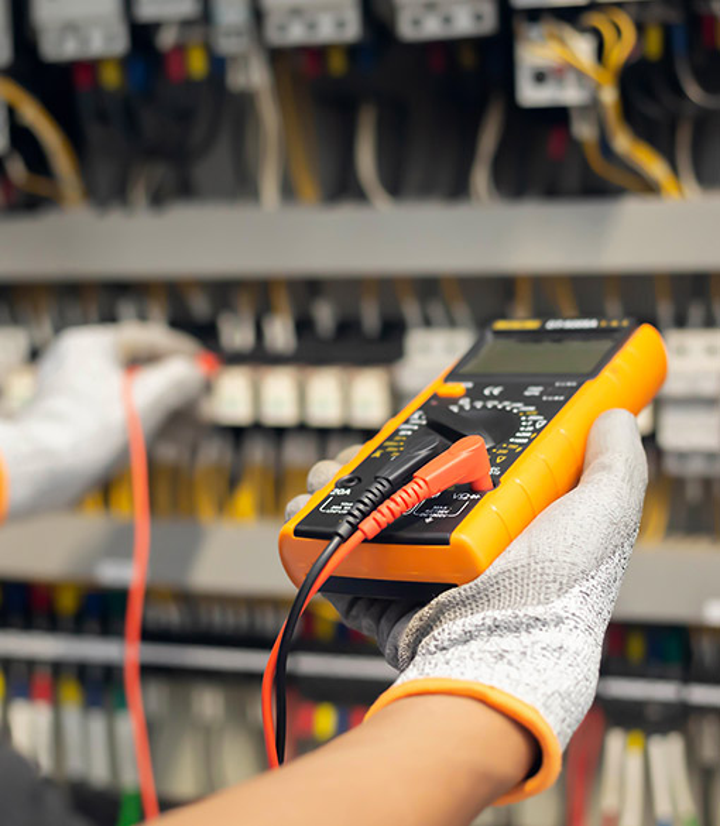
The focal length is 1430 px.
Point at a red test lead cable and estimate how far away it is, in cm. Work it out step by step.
Pixel: (140, 585)
Endpoints: (132, 369), (148, 818)
Apparent span = sqrt((148 - 132)^2 + (818 - 369)^2) = 449 px
True span ≈ 38.0 cm
Depth = focal length * true span / apparent span = 1430 * 38.0 / 449 = 121.0 cm
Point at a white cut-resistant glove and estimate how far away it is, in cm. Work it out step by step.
Pixel: (527, 606)
Endpoints: (374, 710), (645, 462)
Apparent span = sqrt((645 - 374)^2 + (710 - 462)^2) = 367 px
True span ≈ 16.2 cm
Depth = focal length * true span / apparent span = 1430 * 16.2 / 367 = 63.1 cm
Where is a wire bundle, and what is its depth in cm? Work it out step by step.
Pixel: (610, 95)
Endpoints: (580, 19), (664, 196)
Apparent span = sqrt((664 - 580)^2 + (196 - 19)^2) = 196 px
True span ≈ 14.9 cm
Depth = focal length * true span / apparent span = 1430 * 14.9 / 196 = 108.7 cm
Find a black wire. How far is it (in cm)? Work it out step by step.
Pixel: (287, 644)
Endpoints: (278, 760), (335, 537)
Apparent span = sqrt((335 - 278)^2 + (760 - 537)^2) = 230 px
True span ≈ 9.8 cm
Depth = focal length * true span / apparent span = 1430 * 9.8 / 230 = 60.9 cm
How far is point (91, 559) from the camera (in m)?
1.265
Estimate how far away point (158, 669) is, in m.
1.378
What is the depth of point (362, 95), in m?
1.277
